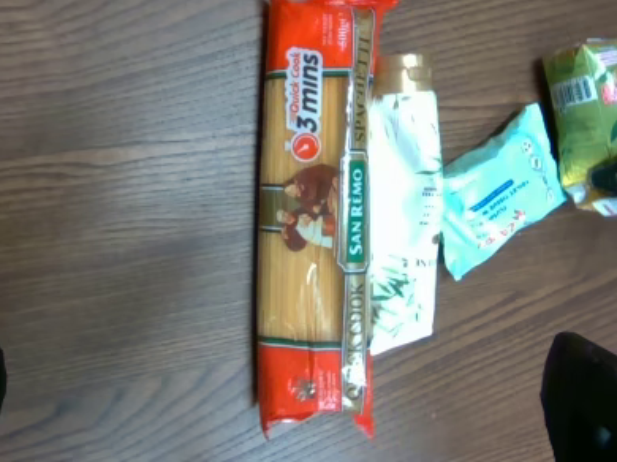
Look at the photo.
Prompt: What's the remaining forward stroke to the spaghetti packet seen at (314, 298)?
A. 42 centimetres B. 20 centimetres C. 10 centimetres
Response: B

Prompt: Would you need to slide right to line up with the green tea packet seen at (598, 100)?
A. No B. Yes
Response: B

Prompt: Lateral offset, tool tip to the spaghetti packet seen at (314, 298)?
A. left by 3 centimetres B. right by 3 centimetres
Response: B

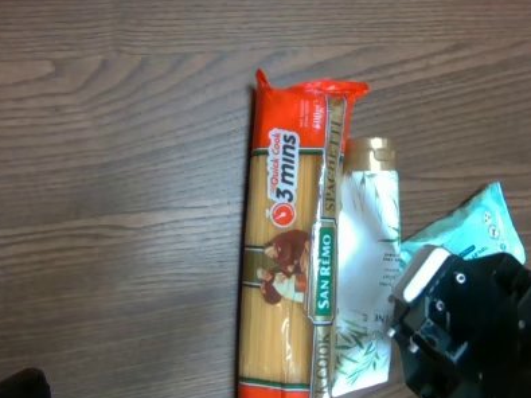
Prompt: What's the remaining forward stroke to the spaghetti packet seen at (304, 110)?
A. 27 centimetres B. 48 centimetres
Response: A

Prompt: Would you need to slide right to line up with the spaghetti packet seen at (304, 110)?
A. No B. Yes
Response: B

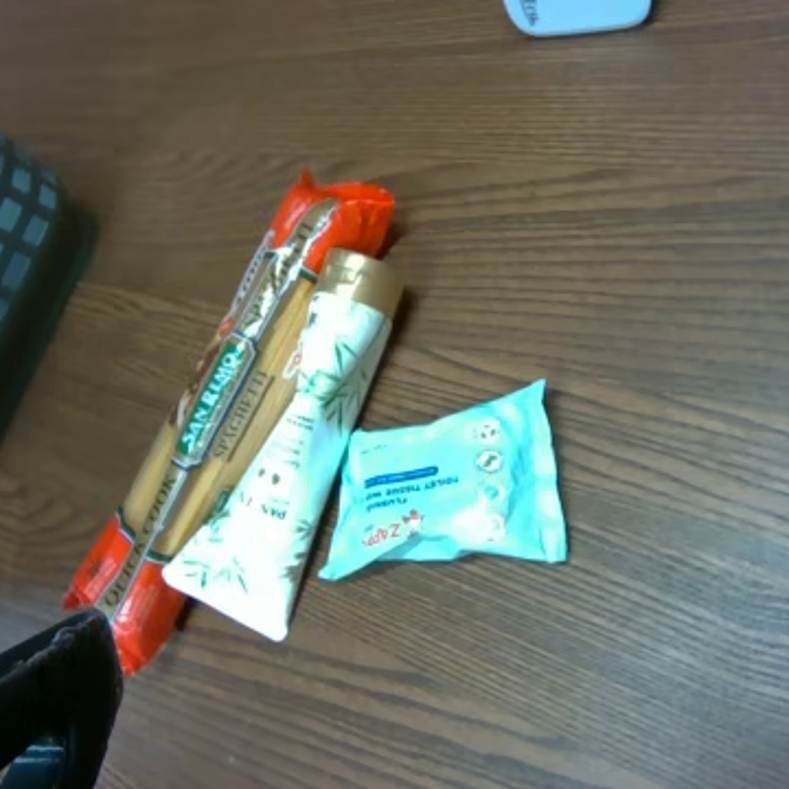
Prompt: What's the remaining forward stroke to the teal pouch seen at (448, 494)?
A. 22 centimetres B. 8 centimetres C. 37 centimetres D. 13 centimetres
Response: A

